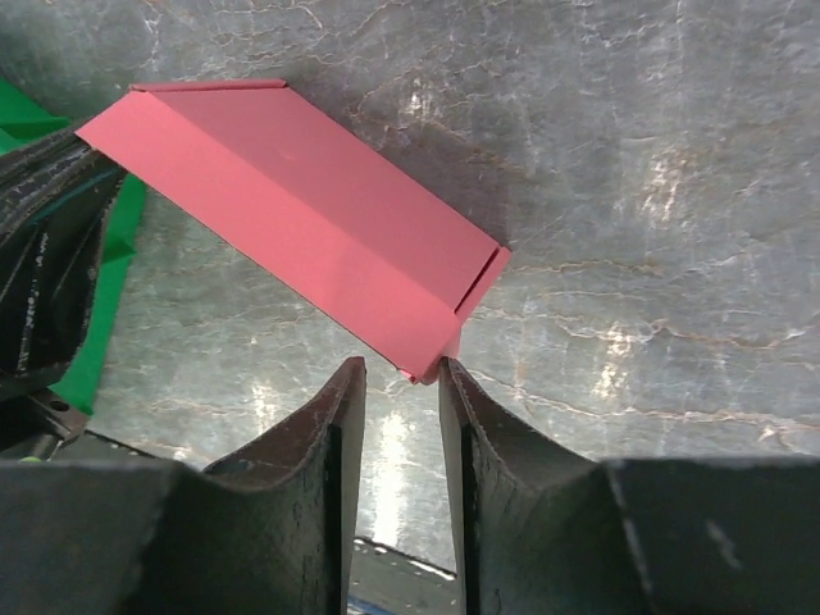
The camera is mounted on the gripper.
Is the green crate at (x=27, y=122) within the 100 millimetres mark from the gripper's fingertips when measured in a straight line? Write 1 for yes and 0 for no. 0
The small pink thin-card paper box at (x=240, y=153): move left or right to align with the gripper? Right
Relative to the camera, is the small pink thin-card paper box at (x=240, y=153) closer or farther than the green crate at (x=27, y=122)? Closer
